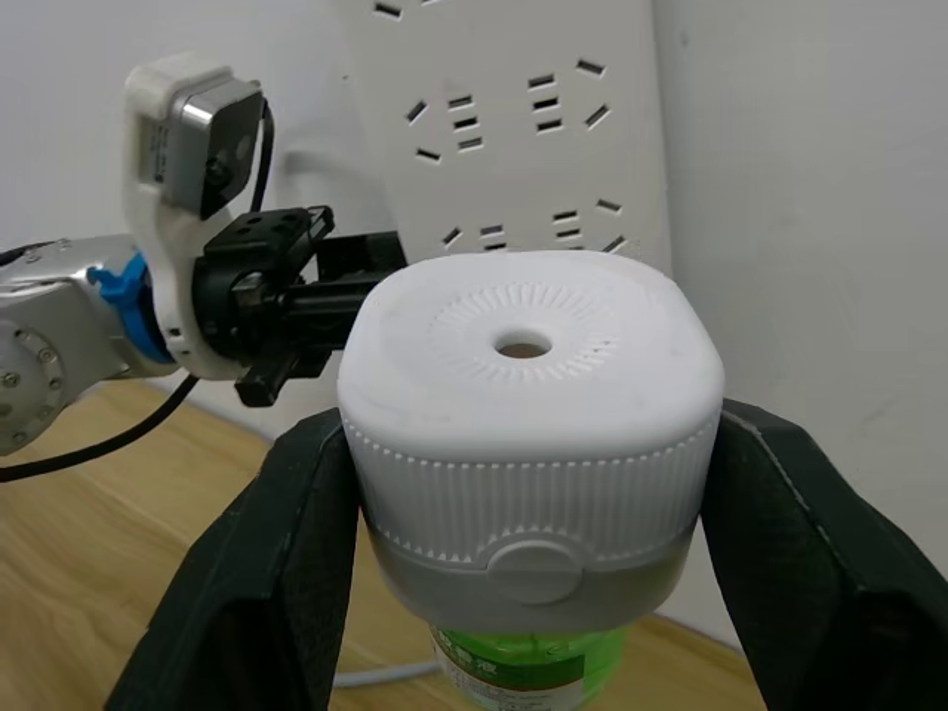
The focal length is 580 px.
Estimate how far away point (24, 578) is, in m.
0.418
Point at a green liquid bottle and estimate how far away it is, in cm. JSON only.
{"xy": [528, 673], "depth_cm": 10.2}
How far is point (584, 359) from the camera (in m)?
0.082
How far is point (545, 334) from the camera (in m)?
0.090
